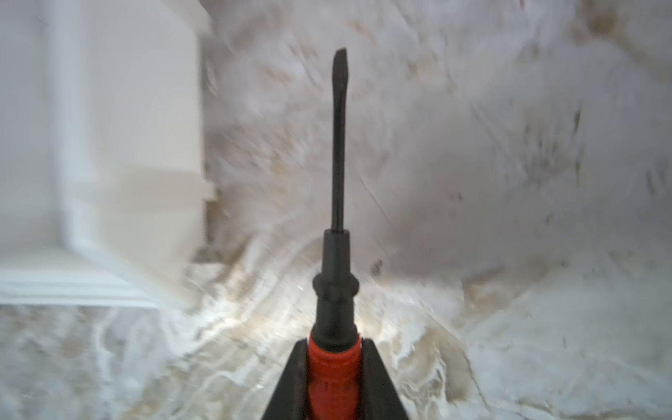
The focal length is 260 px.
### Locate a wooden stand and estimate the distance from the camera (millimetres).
Not visible

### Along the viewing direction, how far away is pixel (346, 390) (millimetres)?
79

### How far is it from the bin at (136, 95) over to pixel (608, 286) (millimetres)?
248

